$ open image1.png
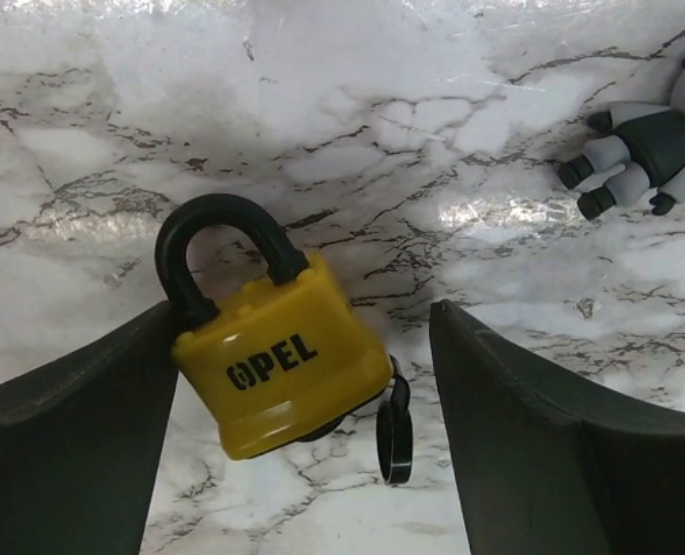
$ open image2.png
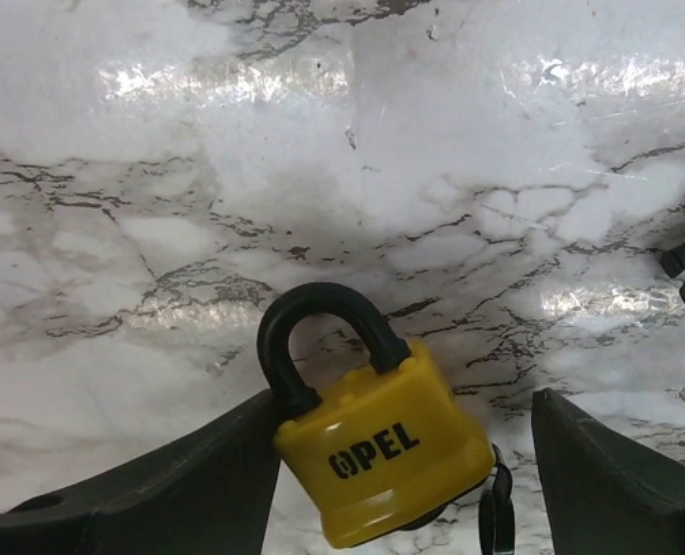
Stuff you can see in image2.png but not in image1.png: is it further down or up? up
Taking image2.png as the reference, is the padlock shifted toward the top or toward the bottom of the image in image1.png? toward the top
